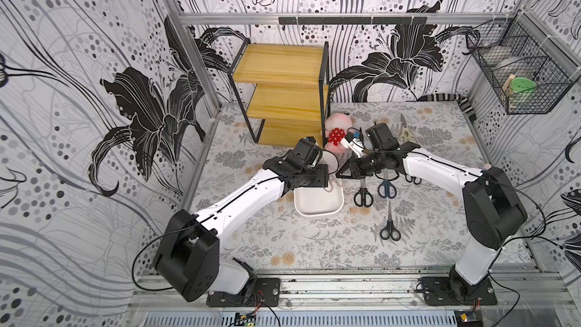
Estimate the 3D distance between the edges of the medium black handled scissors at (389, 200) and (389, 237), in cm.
12.1
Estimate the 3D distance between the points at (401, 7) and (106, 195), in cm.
104.6
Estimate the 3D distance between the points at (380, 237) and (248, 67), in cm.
71.6
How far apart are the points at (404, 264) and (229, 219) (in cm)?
58.8
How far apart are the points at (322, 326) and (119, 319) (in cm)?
55.2
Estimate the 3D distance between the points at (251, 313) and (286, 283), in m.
0.12
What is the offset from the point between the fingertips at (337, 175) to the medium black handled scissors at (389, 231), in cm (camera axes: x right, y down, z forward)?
17.2, 18.2, 0.6
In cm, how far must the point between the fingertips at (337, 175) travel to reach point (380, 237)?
24.4
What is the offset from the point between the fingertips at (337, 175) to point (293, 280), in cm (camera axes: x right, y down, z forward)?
-13.3, 29.8, -6.7
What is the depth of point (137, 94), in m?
0.76
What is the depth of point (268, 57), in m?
0.93
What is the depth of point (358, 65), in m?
1.12
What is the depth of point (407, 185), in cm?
96.7
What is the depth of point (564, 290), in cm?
75.9
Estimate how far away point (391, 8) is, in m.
0.94
